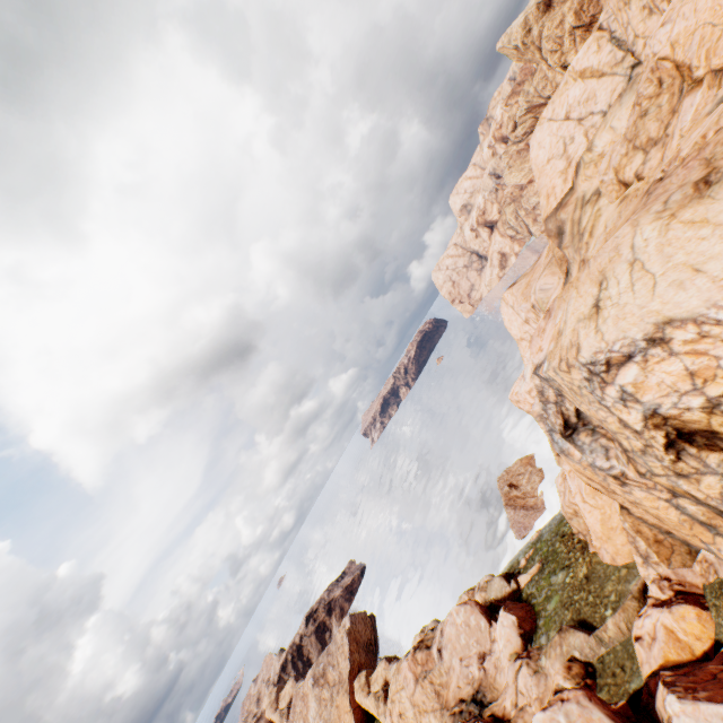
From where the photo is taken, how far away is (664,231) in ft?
41.6

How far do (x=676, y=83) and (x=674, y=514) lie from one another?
813 inches

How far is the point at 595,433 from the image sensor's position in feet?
60.2

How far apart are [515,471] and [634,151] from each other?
50657mm

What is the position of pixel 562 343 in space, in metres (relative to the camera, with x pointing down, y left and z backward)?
(-0.80, -9.15, -16.50)

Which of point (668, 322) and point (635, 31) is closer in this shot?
point (668, 322)

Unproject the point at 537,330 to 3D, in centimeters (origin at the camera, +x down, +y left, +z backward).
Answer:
(-175, -987, -2031)

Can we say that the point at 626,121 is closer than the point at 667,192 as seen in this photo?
No

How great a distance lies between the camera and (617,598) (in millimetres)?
27234

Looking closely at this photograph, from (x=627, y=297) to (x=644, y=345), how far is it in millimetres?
1862

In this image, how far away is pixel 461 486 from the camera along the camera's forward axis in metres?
78.4

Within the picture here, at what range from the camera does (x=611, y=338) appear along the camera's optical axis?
13641 millimetres

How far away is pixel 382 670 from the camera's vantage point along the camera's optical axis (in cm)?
5822

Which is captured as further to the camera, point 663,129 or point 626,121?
point 626,121

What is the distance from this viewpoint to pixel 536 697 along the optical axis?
27844 millimetres

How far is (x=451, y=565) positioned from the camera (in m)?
64.0

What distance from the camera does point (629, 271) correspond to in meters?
13.5

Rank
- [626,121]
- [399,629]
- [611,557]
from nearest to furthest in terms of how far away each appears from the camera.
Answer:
[626,121] → [611,557] → [399,629]

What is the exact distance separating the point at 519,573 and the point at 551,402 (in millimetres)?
34999

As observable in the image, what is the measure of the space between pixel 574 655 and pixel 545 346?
24.9 m

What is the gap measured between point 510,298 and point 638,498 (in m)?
36.0

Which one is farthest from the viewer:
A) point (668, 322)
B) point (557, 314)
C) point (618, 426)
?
point (557, 314)

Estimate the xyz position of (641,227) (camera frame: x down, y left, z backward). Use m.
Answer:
(-5.01, -10.47, -13.53)
